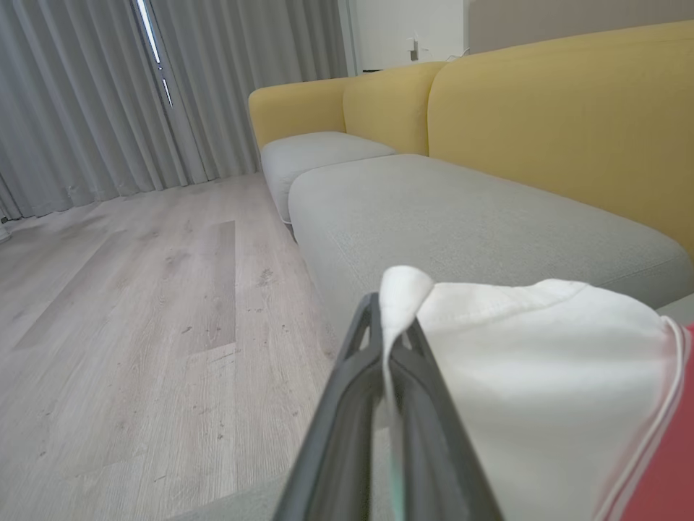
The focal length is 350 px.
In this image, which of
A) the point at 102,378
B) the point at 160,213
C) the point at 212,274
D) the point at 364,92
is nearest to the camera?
the point at 102,378

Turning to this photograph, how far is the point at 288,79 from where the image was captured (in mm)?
3101

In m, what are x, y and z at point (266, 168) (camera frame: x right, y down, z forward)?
(-0.438, -0.506, 2.016)

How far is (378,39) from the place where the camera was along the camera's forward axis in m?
2.38

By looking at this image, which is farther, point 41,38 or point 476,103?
point 41,38

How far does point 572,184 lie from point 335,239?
1.852 ft

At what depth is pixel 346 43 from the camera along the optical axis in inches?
119.48

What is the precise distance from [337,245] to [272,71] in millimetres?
2851

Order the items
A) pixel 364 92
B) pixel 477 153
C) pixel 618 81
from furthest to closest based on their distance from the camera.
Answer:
pixel 364 92 → pixel 477 153 → pixel 618 81

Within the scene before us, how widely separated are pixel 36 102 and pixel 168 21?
3.687 feet

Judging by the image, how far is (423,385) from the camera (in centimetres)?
7.0

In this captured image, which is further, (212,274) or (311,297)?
(212,274)

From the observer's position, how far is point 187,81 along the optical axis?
2934 mm

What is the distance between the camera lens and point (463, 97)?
3.757 feet

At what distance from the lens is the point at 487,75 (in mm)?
1030

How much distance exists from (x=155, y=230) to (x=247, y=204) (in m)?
0.55

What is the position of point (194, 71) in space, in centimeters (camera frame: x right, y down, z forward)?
(-119.2, -148.4, 291.8)

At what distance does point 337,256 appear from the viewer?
701 mm

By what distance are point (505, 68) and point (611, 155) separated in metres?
0.45

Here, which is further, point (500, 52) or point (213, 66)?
point (213, 66)

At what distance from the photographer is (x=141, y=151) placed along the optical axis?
9.873ft

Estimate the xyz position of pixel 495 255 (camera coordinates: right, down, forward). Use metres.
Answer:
(0.230, -0.009, 0.528)

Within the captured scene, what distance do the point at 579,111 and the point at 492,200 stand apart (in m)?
0.28
